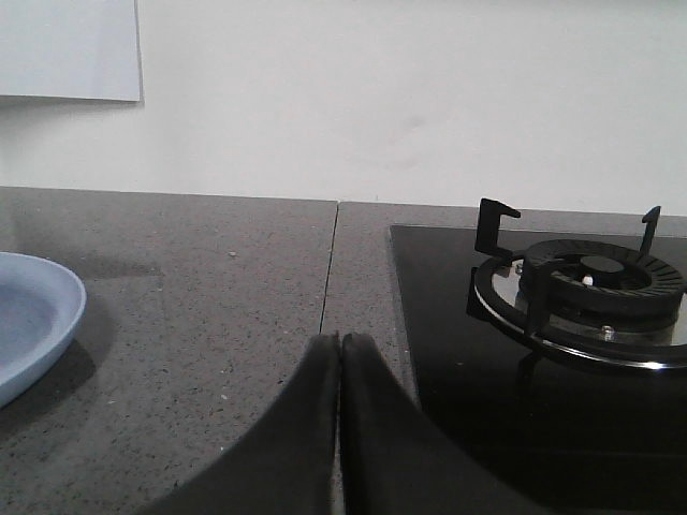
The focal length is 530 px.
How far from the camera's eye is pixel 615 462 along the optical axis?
0.25m

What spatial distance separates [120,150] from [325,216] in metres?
0.27

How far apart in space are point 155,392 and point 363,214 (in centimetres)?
35.8

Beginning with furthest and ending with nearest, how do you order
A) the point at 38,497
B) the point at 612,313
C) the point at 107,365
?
the point at 612,313, the point at 107,365, the point at 38,497

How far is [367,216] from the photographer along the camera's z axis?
23.60 inches

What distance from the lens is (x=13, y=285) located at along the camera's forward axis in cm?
36.8

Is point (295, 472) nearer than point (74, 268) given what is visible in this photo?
Yes

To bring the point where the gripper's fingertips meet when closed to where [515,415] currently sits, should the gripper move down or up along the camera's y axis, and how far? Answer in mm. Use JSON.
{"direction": "down", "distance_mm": 65}

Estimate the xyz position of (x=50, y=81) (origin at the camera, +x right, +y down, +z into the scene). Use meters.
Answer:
(-0.331, -0.180, 0.606)

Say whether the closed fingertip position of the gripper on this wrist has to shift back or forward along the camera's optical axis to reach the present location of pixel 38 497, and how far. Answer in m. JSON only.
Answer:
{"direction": "forward", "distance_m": 0.107}

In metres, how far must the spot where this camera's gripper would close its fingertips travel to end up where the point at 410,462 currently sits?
0.05

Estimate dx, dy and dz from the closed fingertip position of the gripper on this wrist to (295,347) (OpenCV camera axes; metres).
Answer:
(-0.030, 0.039, 0.219)

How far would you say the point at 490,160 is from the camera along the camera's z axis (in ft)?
2.16

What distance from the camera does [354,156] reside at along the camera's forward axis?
0.66 meters

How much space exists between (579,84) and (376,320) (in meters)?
0.43

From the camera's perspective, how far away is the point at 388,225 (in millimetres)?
570

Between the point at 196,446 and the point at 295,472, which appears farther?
the point at 196,446

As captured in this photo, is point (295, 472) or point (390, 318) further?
point (390, 318)

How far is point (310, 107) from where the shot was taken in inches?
25.05

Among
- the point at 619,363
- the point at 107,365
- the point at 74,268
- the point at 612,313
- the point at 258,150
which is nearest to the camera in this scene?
the point at 107,365

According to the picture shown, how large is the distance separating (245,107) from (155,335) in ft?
1.19

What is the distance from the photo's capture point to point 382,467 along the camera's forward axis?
68 millimetres

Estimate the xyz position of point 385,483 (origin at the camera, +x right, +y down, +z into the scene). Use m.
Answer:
(0.005, 0.029, 0.063)

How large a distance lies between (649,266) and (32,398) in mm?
439

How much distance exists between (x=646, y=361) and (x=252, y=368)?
248 mm

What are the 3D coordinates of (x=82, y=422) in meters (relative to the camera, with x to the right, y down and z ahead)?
(-0.133, 0.094, 0.272)

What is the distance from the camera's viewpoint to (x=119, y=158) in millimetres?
656
